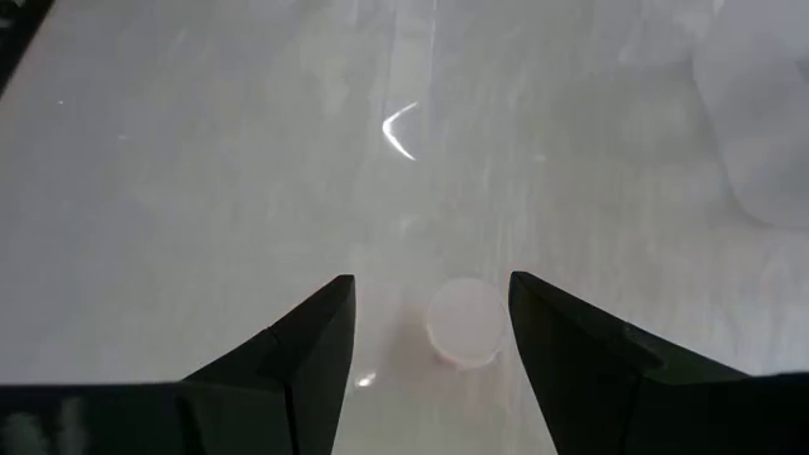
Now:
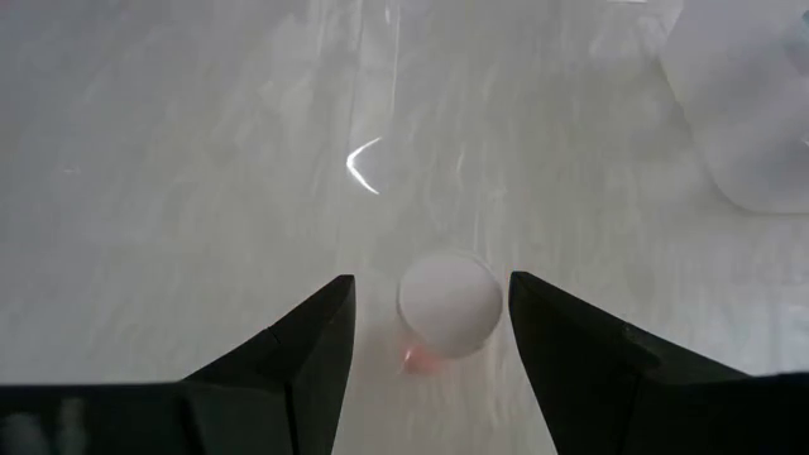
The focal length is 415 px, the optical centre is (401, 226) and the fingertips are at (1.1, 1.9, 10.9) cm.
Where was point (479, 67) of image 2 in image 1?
[512, 70]
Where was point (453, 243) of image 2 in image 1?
[477, 244]
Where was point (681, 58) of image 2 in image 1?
[713, 67]
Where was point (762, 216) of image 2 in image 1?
[776, 229]
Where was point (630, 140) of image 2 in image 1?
[655, 149]
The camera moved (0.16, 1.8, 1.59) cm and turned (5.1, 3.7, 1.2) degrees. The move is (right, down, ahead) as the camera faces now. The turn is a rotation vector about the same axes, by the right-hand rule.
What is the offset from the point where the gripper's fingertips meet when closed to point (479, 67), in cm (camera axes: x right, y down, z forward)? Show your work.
Match in image 1: (512, 70)
Lens distortion: small
Without the rotation = (512, 70) rotated by (-5.1, -3.7, -1.2) degrees = (478, 111)
Disparity in y = 111 - 67 = 44 px
Pixels from centre = 111 - 226 = -115 px
Depth = (focal length * move down - pixels from centre * move ahead) / disparity = (415 * 1.8 - (-115) * 1.59) / 44 = (747 - (-182.85)) / 44 = 929.85 / 44 = 21.1 cm
Right of the camera = (x - centre x) * depth / focal length = (479 - 401) * 21.1 / 415 = 4.0 cm
Down from the camera = (y - centre y) * depth / focal length = (67 - 226) * 21.1 / 415 = -8.1 cm
From the fingertips = (right, down, depth) - fingertips = (4.0, -8.1, 21.1) - (1.1, 1.9, 10.9) = (2.9, -10.0, 10.2) cm
Between the fingers? no
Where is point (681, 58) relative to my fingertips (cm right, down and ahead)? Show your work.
Match in image 1: (713, 67)
Lens distortion: small
Without the rotation = (713, 67) rotated by (-5.1, -3.7, -1.2) degrees = (662, 108)
Disparity in y = 108 - 58 = 50 px
Pixels from centre = 108 - 226 = -118 px
Depth = (focal length * move down - pixels from centre * move ahead) / disparity = (415 * 1.8 - (-118) * 1.59) / 50 = (747 - (-187.62)) / 50 = 934.62 / 50 = 18.7 cm
Right of the camera ≈ 12.9 cm
Down from the camera ≈ -7.7 cm
From the fingertips = (right, down, depth) - fingertips = (12.9, -7.7, 18.7) - (1.1, 1.9, 10.9) = (11.8, -9.6, 7.8) cm
Between the fingers? no
